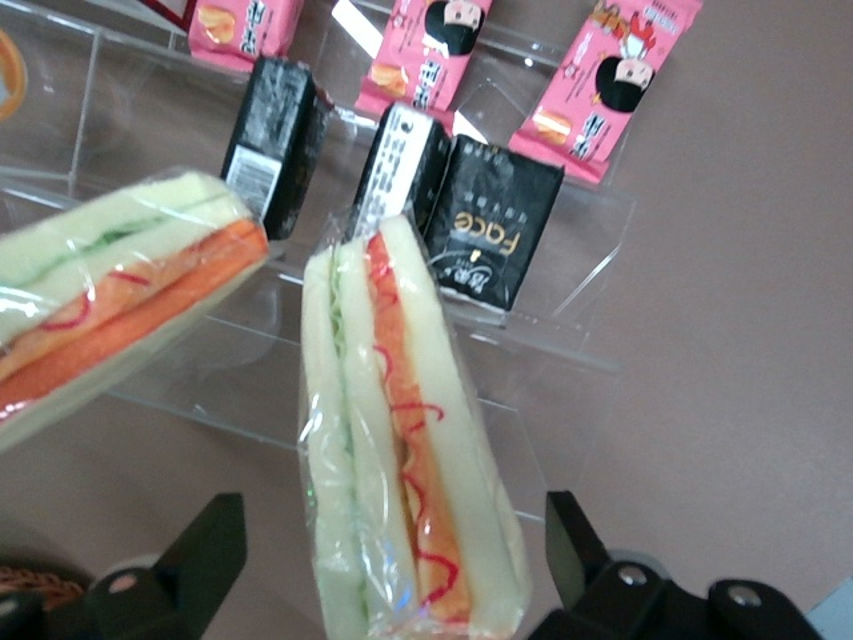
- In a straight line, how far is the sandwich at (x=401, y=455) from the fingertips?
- 1.6 cm
